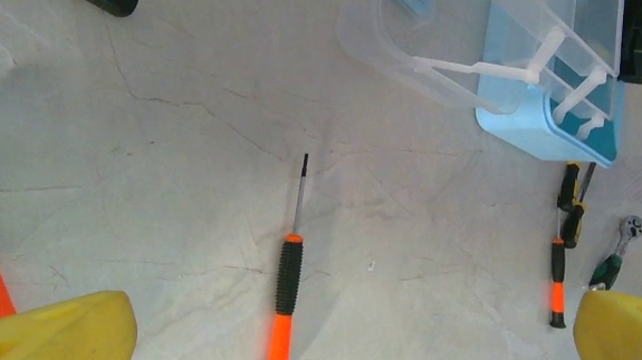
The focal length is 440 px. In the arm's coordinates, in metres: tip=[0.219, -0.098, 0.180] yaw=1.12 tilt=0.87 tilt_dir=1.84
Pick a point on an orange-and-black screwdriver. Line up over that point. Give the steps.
Orange-and-black screwdriver: pixel (281, 311)
Where the gripper would land: (133, 242)
Error right in the picture ~ 0.079 m
Error up in the picture ~ -0.047 m
Picture right, in the arm's axes = (cos(yaw), sin(yaw)) = (cos(1.12), sin(1.12)) = (0.436, 0.900)
Picture up, in the arm's axes = (-sin(yaw), cos(yaw)) = (-0.900, 0.436)
Move = error right * picture right + error up * picture up = 0.079 * (0.436, 0.900) + (-0.047) * (-0.900, 0.436) = (0.077, 0.051) m
Goal = tip + move = (0.219, -0.098) + (0.077, 0.051) = (0.296, -0.047) m
Distance to move = sqrt(0.077**2 + 0.051**2) = 0.092 m
Lined up to begin with (within 0.02 m)? 0.092 >= 0.02, so no
